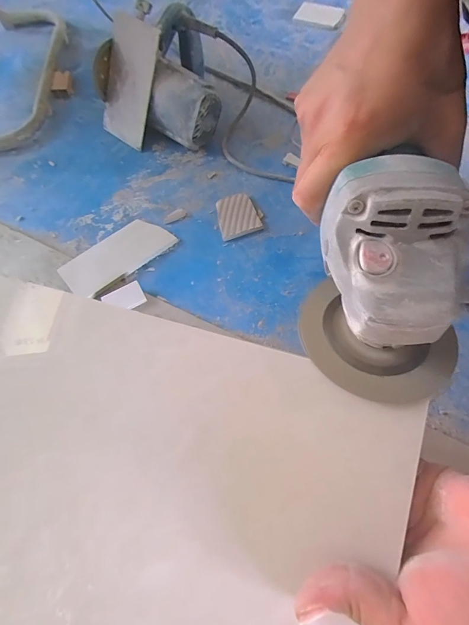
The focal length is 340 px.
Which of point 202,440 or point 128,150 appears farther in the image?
point 128,150

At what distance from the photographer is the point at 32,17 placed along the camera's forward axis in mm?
752

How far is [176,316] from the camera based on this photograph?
0.453 m

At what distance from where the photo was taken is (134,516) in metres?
0.209

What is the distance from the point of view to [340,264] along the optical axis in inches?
7.29

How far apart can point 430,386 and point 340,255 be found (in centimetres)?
9.4

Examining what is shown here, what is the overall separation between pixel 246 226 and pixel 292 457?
0.365 metres

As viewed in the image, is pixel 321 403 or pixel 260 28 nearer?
pixel 321 403

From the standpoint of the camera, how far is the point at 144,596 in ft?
0.646

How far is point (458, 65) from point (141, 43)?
487 mm

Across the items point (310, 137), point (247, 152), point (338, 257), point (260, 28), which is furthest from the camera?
point (260, 28)

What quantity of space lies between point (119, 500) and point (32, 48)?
88.7 cm

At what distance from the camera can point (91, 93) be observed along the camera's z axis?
2.125ft

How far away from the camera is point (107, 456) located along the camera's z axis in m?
0.222

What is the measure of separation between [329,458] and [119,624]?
0.508ft

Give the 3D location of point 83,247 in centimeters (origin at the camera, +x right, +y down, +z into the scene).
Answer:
(-22.8, -9.9, 51.1)

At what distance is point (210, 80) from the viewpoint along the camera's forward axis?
26.16 inches

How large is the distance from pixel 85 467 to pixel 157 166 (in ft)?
1.608

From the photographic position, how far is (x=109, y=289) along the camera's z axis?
18.30 inches

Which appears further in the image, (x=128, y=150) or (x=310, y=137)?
(x=128, y=150)

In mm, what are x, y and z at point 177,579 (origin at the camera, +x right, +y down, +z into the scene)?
(-32, 154, 195)

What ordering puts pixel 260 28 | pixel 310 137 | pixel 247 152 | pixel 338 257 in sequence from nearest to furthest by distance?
1. pixel 338 257
2. pixel 310 137
3. pixel 247 152
4. pixel 260 28

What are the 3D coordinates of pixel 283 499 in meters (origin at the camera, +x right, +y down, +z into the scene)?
(0.029, 0.110, 0.199)
